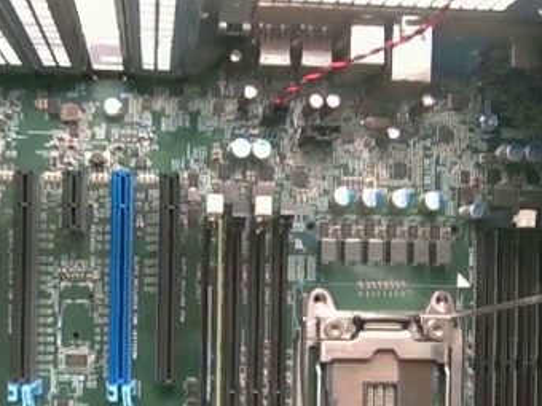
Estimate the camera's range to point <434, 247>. Maybe 28.8 centimeters.
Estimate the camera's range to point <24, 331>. About 25.2 centimeters from the camera.
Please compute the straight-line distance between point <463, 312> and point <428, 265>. It's about 2.6 centimeters.
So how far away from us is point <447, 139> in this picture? About 30.0 centimeters from the camera.
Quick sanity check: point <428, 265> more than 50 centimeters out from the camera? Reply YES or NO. NO
